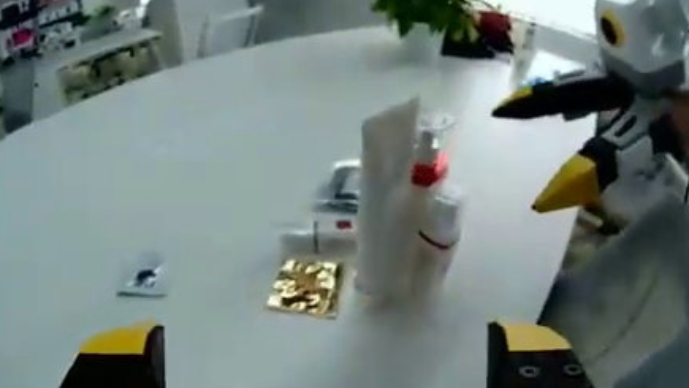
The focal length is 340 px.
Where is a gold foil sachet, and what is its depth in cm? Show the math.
Pixel: (304, 289)
Endpoints: (273, 283), (339, 291)
Size in the image = sqrt((339 - 273)**2 + (291 - 283)**2) = 66 px
Actual size ~ 6.4 cm
Depth = focal length * actual size / size in the image = 340 * 6.4 / 66 = 33.0 cm
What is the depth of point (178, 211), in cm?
40.6
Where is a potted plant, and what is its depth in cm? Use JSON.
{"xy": [428, 0], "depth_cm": 85.8}
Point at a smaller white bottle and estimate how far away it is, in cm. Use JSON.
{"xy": [437, 236], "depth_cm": 23.7}
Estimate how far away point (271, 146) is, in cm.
53.4
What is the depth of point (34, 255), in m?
0.328
